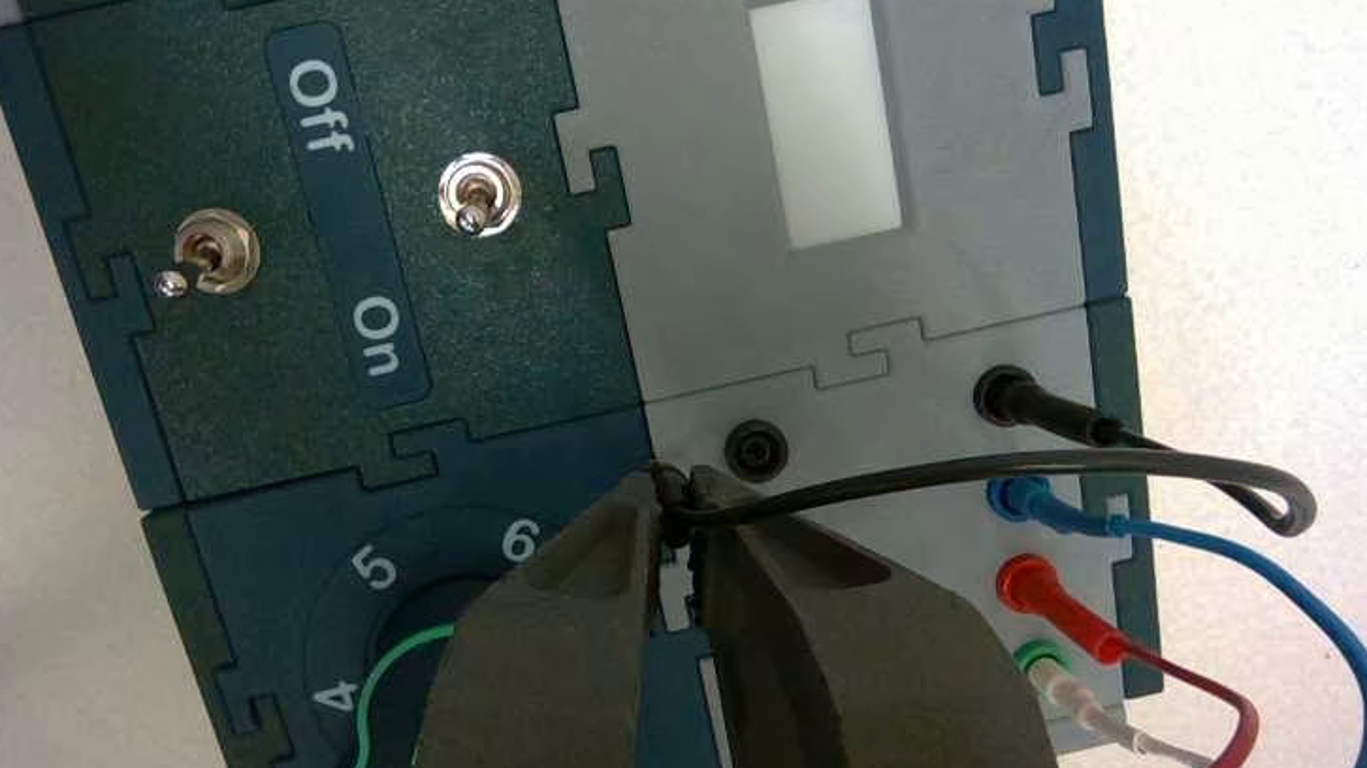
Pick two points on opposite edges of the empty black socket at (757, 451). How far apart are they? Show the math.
Physical span ≈ 1.4 cm
Opposite edges: (723, 451), (788, 451)
Span in the image = 788 - 723 = 65 px
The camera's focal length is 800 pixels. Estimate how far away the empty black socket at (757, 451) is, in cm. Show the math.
Depth = focal length * physical span / span in the image = 800 * 1.4 / 65 = 17.2 cm
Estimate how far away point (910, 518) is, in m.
0.18
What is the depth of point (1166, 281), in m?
0.18
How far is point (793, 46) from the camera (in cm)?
16.0
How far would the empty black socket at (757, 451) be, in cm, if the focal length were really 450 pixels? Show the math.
Depth = focal length * physical span / span in the image = 450 * 1.4 / 65 = 9.7 cm
